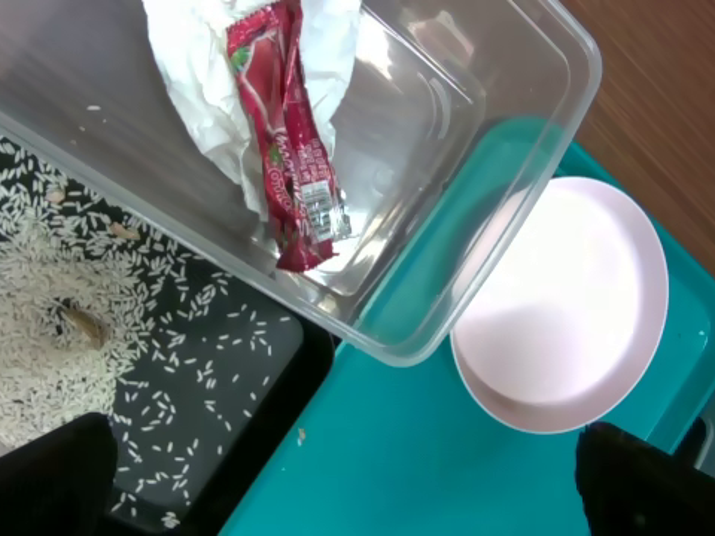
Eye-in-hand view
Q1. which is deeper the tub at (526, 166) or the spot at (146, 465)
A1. the spot at (146, 465)

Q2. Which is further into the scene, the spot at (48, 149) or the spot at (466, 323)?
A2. the spot at (466, 323)

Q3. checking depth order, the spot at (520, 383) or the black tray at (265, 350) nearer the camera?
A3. the black tray at (265, 350)

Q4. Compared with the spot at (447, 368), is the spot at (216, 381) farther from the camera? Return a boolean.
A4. false

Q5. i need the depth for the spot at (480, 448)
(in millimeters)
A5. 364 mm

